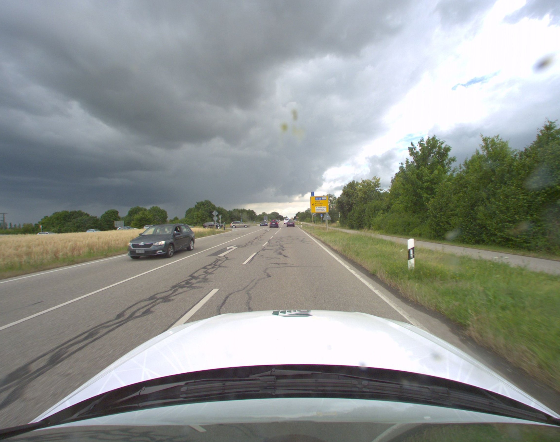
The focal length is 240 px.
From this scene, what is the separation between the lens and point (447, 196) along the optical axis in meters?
14.7

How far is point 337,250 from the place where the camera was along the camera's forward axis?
1122 centimetres

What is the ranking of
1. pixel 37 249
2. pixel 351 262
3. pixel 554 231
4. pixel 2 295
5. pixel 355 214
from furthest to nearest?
pixel 355 214 → pixel 37 249 → pixel 554 231 → pixel 351 262 → pixel 2 295

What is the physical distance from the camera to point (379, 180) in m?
34.2

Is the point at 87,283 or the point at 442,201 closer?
the point at 87,283

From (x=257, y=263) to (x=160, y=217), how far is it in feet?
260

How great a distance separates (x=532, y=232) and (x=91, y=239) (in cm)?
2164

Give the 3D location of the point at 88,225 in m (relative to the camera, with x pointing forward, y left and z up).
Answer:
(72.72, 56.66, -1.18)

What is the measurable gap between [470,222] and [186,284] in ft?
45.9

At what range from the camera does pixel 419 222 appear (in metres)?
18.5

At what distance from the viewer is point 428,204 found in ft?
55.2

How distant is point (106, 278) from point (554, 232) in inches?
618

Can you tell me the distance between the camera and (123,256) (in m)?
11.5

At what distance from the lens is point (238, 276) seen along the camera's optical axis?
6.45 m

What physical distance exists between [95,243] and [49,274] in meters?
5.99

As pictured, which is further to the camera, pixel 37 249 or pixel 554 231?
pixel 37 249

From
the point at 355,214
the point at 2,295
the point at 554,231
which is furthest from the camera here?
the point at 355,214

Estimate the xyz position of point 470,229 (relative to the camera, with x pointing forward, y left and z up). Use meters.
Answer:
(12.52, -10.31, -0.45)

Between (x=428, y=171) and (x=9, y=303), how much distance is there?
22.3 meters

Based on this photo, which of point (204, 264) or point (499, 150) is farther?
point (499, 150)

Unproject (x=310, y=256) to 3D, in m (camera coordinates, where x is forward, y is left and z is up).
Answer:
(9.85, -1.26, -1.46)

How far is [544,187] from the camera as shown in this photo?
9.52 meters

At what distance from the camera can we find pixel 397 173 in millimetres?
21846
